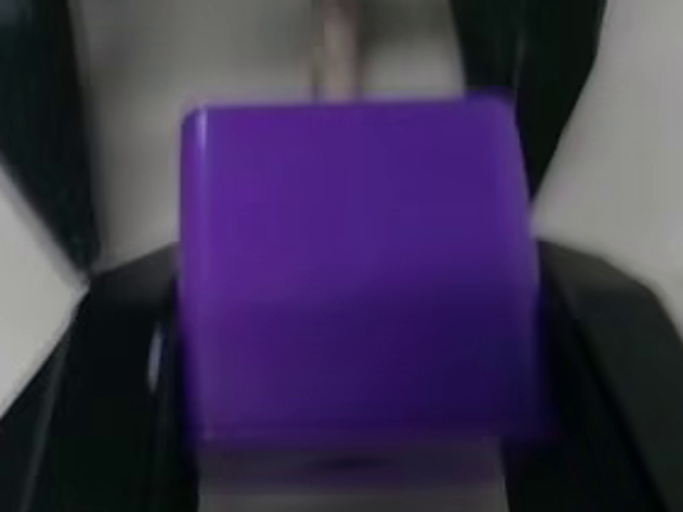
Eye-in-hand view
The purple block at pixel [357, 245] is roughly 0.03 meters across.
